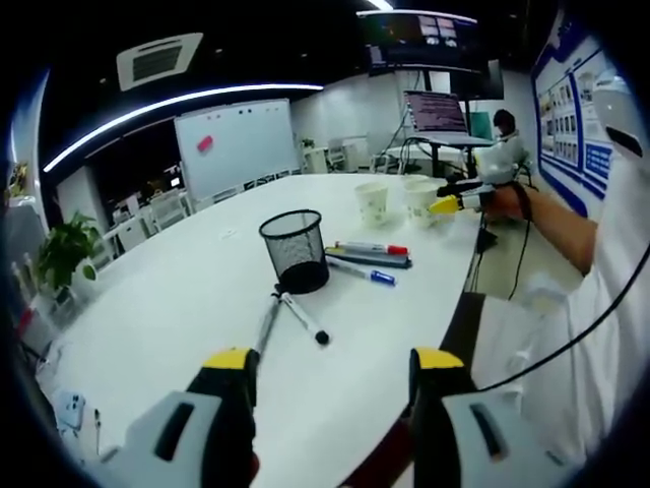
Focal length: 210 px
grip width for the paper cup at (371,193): 56 mm
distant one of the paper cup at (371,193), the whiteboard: The whiteboard
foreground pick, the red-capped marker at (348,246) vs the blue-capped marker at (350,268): The blue-capped marker
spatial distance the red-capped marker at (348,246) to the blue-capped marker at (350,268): 67 mm
